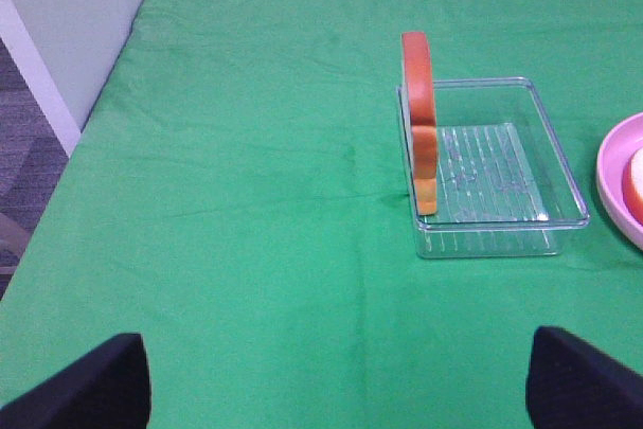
Input: The slice @ column 417, row 72: lateral and vertical shift needed to align the TCP? A rough figure will do.
Output: Just 7 centimetres to the right and 4 centimetres up.
Input: Can you tell how far the slice @ column 417, row 72 is from the camera? A rough figure will do.
Output: About 40 centimetres.
